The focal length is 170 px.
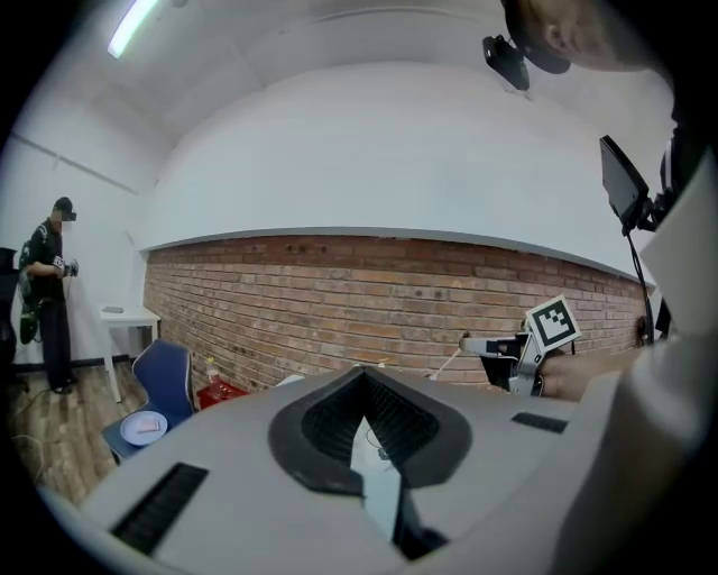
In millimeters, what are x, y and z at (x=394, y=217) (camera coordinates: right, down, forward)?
(128, -254, 593)

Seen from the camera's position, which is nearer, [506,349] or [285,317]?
[506,349]

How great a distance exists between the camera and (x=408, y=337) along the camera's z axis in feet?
2.223

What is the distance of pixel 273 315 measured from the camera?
79.1 cm

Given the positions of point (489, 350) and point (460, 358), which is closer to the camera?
point (489, 350)

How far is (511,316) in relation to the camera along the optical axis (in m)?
0.605

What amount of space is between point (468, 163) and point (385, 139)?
0.384 meters

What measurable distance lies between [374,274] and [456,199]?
1.483 ft

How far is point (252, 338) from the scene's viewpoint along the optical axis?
0.802 metres

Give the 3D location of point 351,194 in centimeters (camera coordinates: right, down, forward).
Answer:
(-3.2, -36.4, 62.8)

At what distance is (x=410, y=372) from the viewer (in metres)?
0.661

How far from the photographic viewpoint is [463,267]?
66.2 centimetres

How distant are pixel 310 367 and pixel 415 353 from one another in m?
0.484

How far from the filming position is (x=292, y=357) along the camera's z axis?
2.474 feet

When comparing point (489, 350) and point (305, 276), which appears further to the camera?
point (305, 276)

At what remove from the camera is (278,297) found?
794 mm

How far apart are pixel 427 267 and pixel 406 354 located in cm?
37.8
